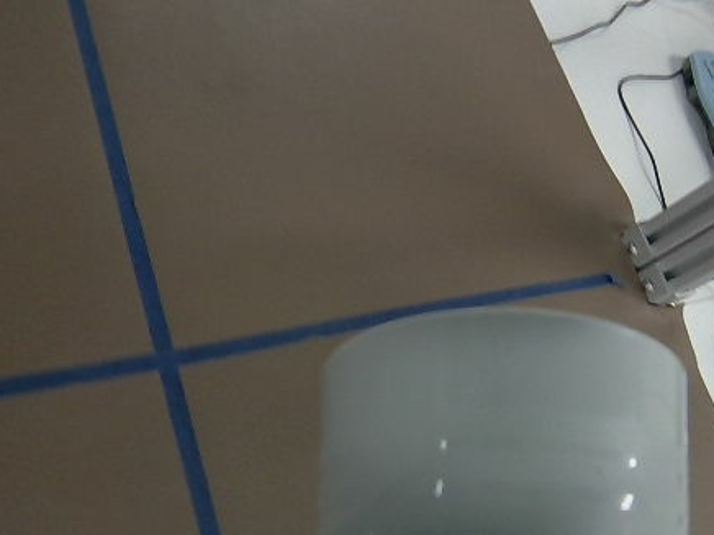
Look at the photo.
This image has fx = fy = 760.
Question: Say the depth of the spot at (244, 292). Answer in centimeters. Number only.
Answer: 44.3

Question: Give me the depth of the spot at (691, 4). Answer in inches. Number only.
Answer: 41.6

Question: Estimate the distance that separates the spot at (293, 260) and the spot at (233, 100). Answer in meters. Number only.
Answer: 0.117

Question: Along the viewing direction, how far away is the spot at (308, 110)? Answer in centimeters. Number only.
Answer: 52.5

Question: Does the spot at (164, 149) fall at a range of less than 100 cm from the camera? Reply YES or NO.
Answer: YES

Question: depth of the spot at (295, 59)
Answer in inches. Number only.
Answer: 21.3

